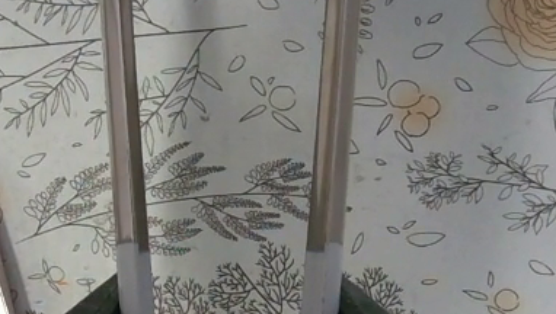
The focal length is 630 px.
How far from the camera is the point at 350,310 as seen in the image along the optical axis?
0.116 metres

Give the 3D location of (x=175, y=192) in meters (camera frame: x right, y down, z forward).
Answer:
(-0.034, 0.012, 0.203)

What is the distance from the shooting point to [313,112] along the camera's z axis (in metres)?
0.197

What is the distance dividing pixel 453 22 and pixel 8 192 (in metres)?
0.152

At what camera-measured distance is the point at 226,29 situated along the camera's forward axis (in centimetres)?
19.7

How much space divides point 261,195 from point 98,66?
67mm

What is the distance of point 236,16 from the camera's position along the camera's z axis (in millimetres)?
197

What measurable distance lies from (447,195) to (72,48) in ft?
0.416

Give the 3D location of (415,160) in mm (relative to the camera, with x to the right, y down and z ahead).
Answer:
(42, 1, 197)

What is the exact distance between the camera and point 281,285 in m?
0.203

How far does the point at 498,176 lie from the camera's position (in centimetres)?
19.5

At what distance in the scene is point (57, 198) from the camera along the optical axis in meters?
0.206

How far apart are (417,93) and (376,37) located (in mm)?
21

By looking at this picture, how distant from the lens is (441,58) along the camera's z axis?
0.194 m

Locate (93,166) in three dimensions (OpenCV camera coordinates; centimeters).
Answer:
(-6.1, 0.3, 20.4)

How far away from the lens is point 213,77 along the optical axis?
0.652 feet

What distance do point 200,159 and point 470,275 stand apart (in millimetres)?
92

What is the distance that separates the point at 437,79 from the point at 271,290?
8.3cm
